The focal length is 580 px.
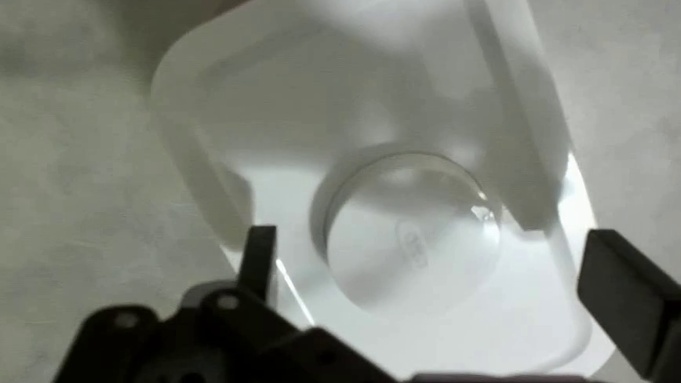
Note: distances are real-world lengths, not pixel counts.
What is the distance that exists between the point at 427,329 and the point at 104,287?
25.6 cm

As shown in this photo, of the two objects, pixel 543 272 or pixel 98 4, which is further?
pixel 98 4

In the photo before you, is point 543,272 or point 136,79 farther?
point 136,79

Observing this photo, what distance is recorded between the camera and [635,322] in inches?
5.39

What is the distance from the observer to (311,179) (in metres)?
0.17

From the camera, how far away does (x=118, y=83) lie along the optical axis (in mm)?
320

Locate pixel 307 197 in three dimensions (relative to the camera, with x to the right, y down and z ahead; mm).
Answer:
(-10, 2, 174)

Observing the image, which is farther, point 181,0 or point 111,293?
point 111,293

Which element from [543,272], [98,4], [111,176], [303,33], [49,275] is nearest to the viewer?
[303,33]

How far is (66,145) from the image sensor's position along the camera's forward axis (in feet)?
1.09

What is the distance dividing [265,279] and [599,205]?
0.977 ft

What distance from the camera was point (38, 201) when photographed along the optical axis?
34.6 cm

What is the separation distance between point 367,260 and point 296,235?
0.02 metres

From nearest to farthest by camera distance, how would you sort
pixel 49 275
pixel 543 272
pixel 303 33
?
1. pixel 303 33
2. pixel 543 272
3. pixel 49 275

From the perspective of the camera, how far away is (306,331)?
0.10 m

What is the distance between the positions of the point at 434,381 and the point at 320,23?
3.91 inches

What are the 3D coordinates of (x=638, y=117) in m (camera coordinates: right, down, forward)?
(0.176, -0.044, 0.344)

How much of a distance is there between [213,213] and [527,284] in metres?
0.10

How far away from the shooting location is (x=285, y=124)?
166 mm

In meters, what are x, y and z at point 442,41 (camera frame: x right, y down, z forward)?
(0.027, -0.041, 0.156)

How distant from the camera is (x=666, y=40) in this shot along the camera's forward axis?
326 mm

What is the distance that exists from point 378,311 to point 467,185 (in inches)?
2.01

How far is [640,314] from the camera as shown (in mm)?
135
